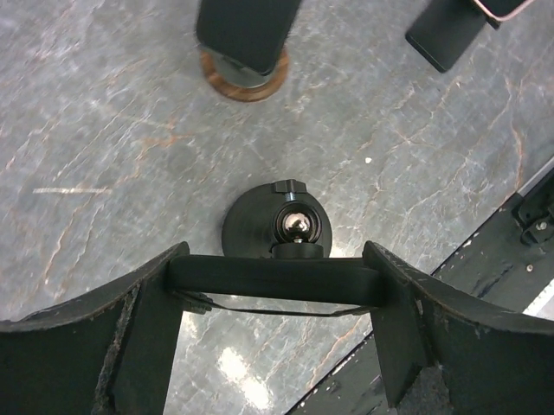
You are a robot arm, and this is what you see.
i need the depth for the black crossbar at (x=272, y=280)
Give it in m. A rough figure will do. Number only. 0.11
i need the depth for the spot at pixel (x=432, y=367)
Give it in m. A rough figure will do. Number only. 0.08
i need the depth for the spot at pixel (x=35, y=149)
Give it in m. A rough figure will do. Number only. 0.32
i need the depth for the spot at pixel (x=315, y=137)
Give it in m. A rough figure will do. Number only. 0.38
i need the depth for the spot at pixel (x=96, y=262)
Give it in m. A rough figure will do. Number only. 0.33
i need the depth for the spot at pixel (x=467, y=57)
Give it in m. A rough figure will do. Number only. 0.42
